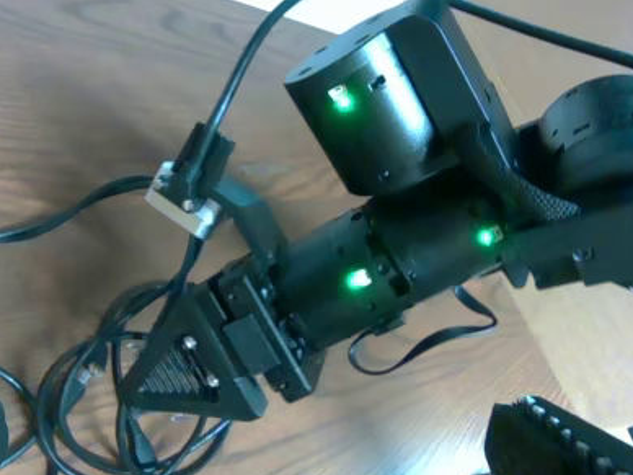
The spot at pixel column 79, row 310 sits fifteen inches from the camera.
The spot at pixel column 477, row 446 and the spot at pixel column 229, row 353 differ in depth, and the closer of them is the spot at pixel column 229, row 353.
From the viewpoint of this photo, the spot at pixel column 586, row 353 is thirty-seven inches away.
Judging by eye, the spot at pixel column 297, row 25 is thirty-six inches from the camera.
The real-world distance between the spot at pixel column 77, row 250 and the spot at pixel column 33, row 296 is approximately two inches.
